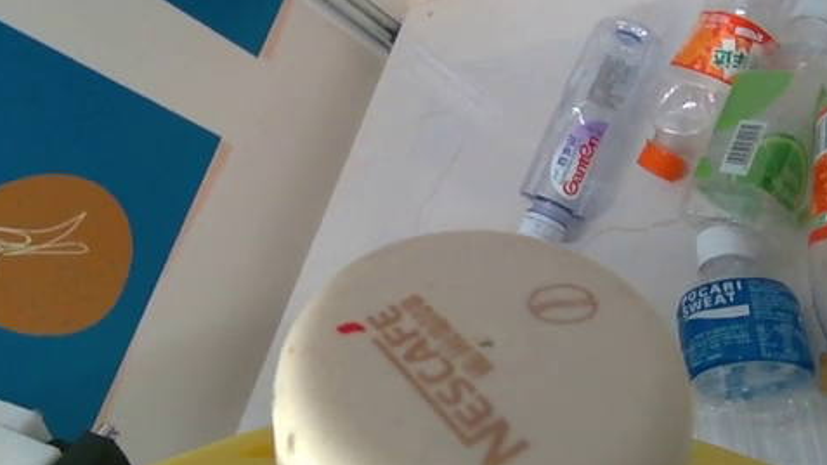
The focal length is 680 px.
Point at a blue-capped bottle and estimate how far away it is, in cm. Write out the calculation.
Pixel: (574, 165)
Endpoints: (553, 116), (625, 147)
Size in the image = √((625 − 553)² + (147 − 116)²) = 78 px
True size ≈ 5.8 cm
Depth = focal length × true size ÷ size in the image = 680 × 5.8 ÷ 78 = 50.6 cm
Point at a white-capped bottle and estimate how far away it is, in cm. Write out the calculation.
Pixel: (482, 412)
Endpoints: (274, 428), (690, 428)
Size in the image = 690 − 274 = 416 px
True size ≈ 3.2 cm
Depth = focal length × true size ÷ size in the image = 680 × 3.2 ÷ 416 = 5.2 cm
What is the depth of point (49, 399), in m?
0.667
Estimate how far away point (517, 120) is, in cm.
63.0
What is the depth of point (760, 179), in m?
0.371
